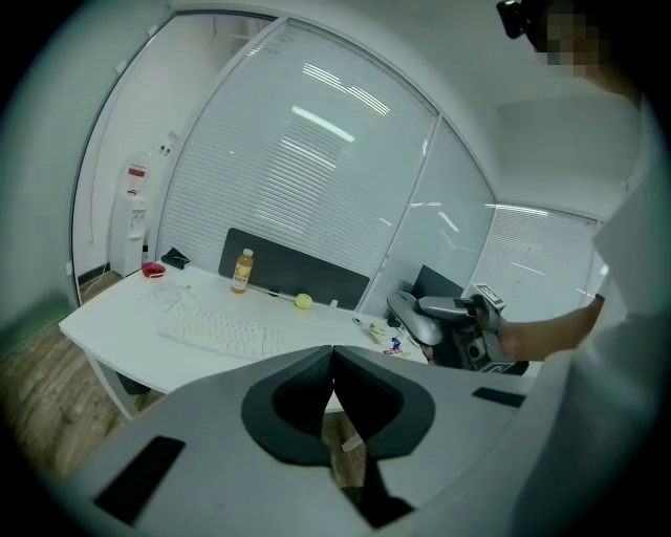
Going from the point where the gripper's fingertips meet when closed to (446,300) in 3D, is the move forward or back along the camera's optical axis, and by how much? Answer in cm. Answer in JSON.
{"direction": "forward", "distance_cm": 10.3}

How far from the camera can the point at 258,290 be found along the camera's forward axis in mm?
668

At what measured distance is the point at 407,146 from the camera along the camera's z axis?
0.71m

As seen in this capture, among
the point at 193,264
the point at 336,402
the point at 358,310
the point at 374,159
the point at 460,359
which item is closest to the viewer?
the point at 460,359

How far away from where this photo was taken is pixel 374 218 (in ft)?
2.56

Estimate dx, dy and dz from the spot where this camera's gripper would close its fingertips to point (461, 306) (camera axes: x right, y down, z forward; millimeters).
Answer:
(188, 5, 92)

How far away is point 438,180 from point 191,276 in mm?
1414

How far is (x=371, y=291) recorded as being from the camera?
2.927ft

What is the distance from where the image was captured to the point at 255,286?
664 millimetres

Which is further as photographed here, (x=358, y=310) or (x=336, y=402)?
(x=358, y=310)

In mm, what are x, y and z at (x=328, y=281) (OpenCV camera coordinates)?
(-29, 63, 777)

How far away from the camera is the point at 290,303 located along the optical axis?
2.273 feet

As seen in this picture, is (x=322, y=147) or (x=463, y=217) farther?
(x=463, y=217)

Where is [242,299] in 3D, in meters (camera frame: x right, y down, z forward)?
(-0.351, 0.117, 0.552)

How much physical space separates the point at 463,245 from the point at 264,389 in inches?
60.44

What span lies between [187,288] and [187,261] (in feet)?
0.59

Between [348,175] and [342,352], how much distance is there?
763 millimetres

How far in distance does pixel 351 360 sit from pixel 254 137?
2.645 ft

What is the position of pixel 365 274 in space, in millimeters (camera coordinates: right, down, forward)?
(169, 30, 856)

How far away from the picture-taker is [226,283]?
1.945 feet

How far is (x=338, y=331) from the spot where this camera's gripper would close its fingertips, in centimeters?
56.6

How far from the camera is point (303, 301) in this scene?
688 millimetres

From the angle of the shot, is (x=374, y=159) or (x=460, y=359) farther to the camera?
(x=374, y=159)

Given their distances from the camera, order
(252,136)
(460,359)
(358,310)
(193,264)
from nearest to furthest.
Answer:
(460,359) < (252,136) < (193,264) < (358,310)

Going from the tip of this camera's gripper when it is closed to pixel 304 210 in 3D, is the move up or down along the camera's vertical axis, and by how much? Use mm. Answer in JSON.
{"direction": "up", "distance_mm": 311}

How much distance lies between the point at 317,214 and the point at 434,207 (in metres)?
0.76

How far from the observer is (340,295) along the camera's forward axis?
820mm
